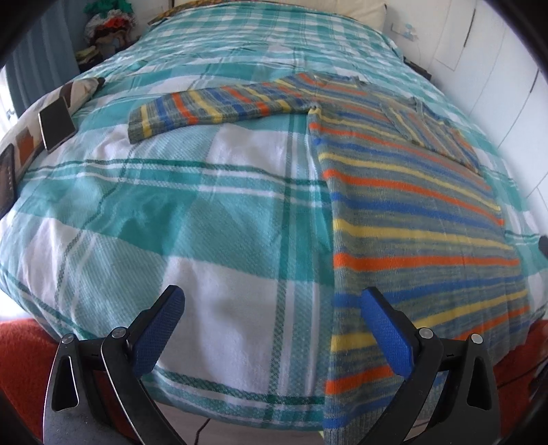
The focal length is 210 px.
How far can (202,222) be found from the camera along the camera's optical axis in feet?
0.49

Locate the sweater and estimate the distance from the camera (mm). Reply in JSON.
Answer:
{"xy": [417, 218], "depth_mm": 166}

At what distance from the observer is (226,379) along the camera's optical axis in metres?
0.10

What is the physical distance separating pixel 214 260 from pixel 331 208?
0.10 metres

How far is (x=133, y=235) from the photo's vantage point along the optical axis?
0.13 m

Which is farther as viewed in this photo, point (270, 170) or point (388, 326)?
point (270, 170)

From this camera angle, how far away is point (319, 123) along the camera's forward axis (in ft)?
0.74

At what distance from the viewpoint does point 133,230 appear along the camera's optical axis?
136 millimetres

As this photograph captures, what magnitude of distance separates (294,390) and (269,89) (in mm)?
361

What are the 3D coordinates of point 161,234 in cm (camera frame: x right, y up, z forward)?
(-8.0, -0.6, 13.9)

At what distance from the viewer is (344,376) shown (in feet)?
0.32

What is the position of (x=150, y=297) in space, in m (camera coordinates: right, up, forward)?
(-0.075, -0.044, 0.111)

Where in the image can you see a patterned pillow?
(26, 146)

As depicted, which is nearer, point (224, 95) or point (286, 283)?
point (286, 283)

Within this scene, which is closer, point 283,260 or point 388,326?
point 388,326

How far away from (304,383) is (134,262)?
0.440 feet

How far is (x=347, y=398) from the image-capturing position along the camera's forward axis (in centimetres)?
9.0

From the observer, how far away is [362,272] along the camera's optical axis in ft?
0.44

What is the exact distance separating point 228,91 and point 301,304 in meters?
0.30
